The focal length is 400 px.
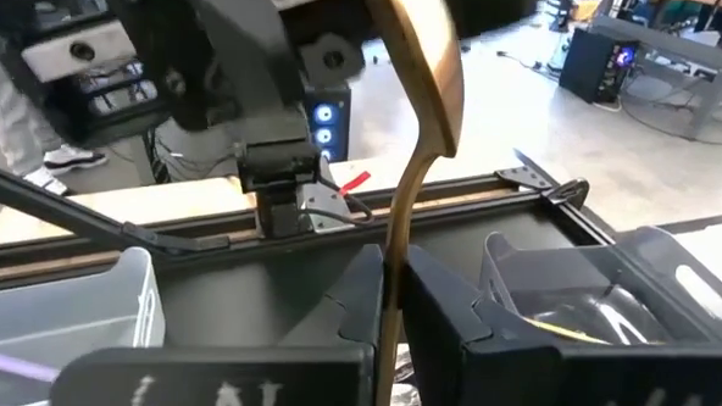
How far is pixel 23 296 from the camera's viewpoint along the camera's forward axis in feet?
1.139

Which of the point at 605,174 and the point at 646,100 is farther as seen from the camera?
the point at 646,100

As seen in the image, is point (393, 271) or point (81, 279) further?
point (81, 279)

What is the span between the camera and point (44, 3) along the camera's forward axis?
0.375 feet

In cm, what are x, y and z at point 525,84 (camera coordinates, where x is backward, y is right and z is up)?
(-334.3, 139.4, 100.5)

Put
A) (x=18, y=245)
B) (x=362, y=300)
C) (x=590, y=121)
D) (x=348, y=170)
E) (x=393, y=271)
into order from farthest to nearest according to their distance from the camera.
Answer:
(x=590, y=121) > (x=348, y=170) > (x=18, y=245) > (x=393, y=271) > (x=362, y=300)

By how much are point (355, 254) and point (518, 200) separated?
242 mm

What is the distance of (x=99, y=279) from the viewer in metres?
0.354

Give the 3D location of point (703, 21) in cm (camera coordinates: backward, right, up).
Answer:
(-261.7, 229.5, 121.7)

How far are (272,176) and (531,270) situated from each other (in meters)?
0.286

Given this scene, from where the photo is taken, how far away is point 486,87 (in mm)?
3293

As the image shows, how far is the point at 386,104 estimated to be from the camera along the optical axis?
293.3cm

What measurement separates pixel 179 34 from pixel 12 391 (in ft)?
1.279

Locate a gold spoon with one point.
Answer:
(415, 66)

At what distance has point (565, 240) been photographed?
19.72 inches

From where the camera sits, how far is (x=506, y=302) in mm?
328

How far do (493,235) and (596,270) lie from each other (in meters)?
0.143

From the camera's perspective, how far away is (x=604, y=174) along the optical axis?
86.95 inches
